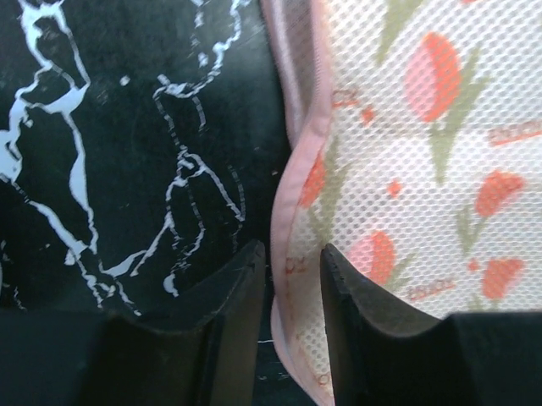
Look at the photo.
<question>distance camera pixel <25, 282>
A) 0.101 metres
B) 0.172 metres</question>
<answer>B) 0.172 metres</answer>
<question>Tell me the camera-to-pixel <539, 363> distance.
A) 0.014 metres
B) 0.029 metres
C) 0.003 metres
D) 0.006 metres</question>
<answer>B) 0.029 metres</answer>
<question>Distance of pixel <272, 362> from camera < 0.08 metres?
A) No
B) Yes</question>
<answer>A) No</answer>
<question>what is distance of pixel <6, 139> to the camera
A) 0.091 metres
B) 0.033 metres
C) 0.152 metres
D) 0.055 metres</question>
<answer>C) 0.152 metres</answer>
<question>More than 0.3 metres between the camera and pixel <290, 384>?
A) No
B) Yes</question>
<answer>A) No</answer>
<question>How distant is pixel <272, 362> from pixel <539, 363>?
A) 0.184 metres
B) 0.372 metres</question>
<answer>A) 0.184 metres</answer>
